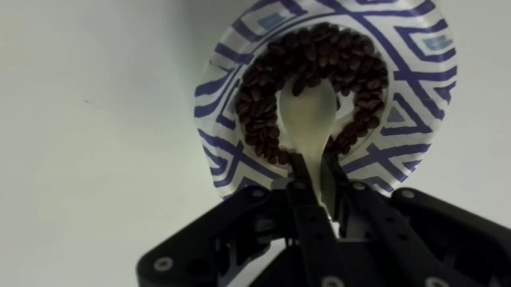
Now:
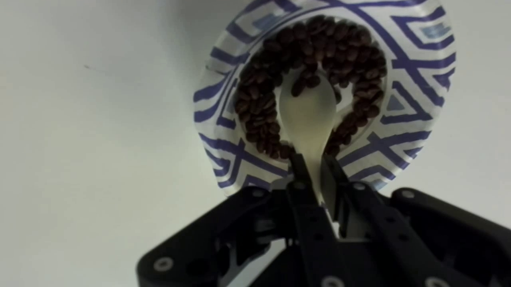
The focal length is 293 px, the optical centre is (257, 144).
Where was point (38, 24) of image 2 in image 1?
[45, 63]
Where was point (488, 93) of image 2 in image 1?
[473, 131]
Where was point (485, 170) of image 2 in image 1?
[474, 204]
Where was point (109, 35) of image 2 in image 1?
[109, 73]
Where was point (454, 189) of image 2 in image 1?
hidden
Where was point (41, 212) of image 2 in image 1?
[37, 231]
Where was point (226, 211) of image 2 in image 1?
on the gripper
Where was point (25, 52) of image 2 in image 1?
[31, 87]
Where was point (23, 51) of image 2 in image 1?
[30, 86]
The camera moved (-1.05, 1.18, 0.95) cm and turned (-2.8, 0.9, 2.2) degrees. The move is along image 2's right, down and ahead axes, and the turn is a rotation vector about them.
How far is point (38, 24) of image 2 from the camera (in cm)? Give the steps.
Same point in image 1: (45, 63)
Lens distortion: small
Corrected for the turn = (45, 63) rotated by (2.8, -0.9, -2.2) degrees = (31, 55)
Shift in y = 55 − 24 = 31 px
Pixels from centre = 55 − 144 = -89 px
Depth = (focal length × move down − pixels from centre × move ahead) / shift = (293 × 1.18 − (-89) × 0.95) / 31 = (345.74 − (-84.55)) / 31 = 430.29 / 31 = 13.9 cm
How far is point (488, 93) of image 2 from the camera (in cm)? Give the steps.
Same point in image 1: (473, 131)
Lens distortion: small
Corrected for the turn = (473, 131) rotated by (2.8, -0.9, -2.2) degrees = (466, 109)
Shift in x = 466 − 488 = -22 px
Pixels from centre = 466 − 257 = 209 px
Depth = (focal length × move right − pixels from centre × move ahead) / shift = (293 × (-1.05) − 209 × 0.95) / (-22) = (-307.65 − 198.55) / (-22) = -506.2 / (-22) = 23.0 cm
